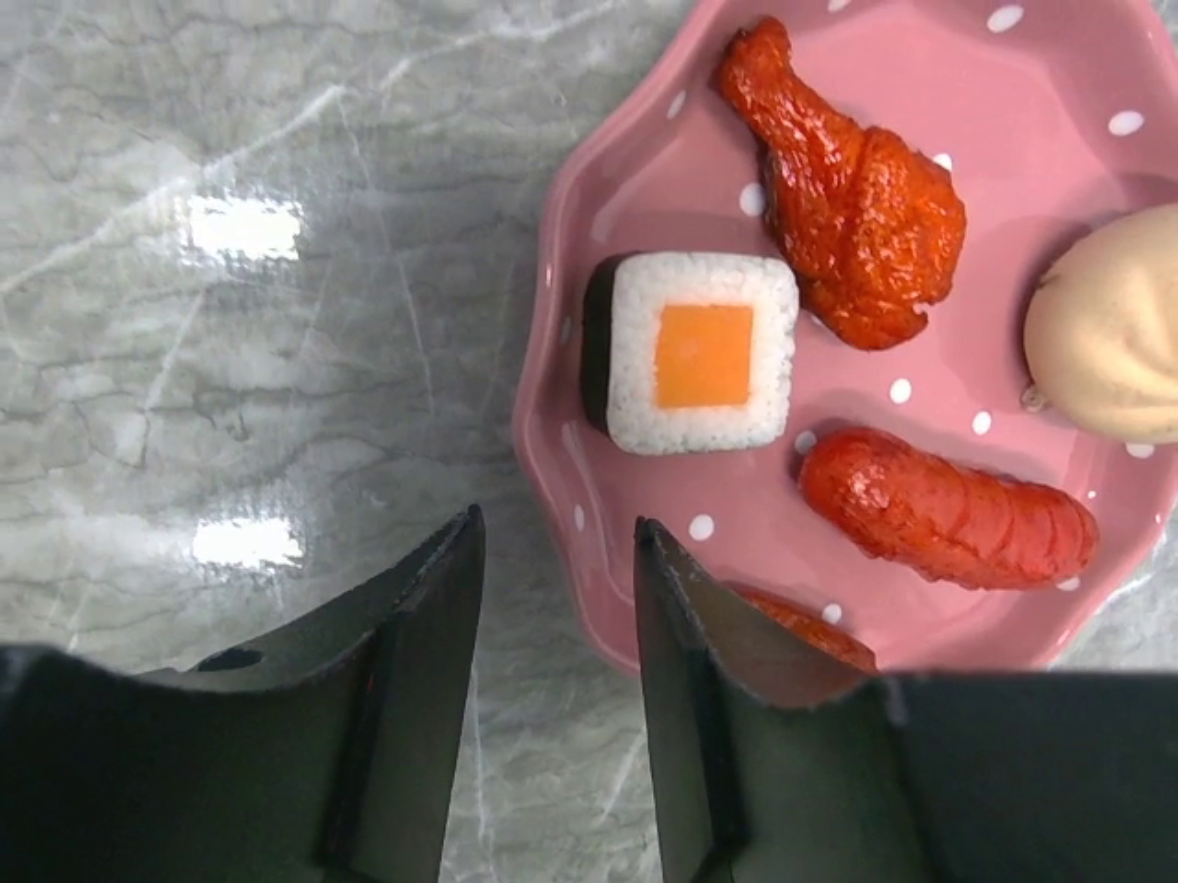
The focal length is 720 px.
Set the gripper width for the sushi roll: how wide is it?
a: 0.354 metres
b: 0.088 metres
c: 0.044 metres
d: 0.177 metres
c: 0.044 metres
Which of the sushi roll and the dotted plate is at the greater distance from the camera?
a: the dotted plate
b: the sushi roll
a: the dotted plate
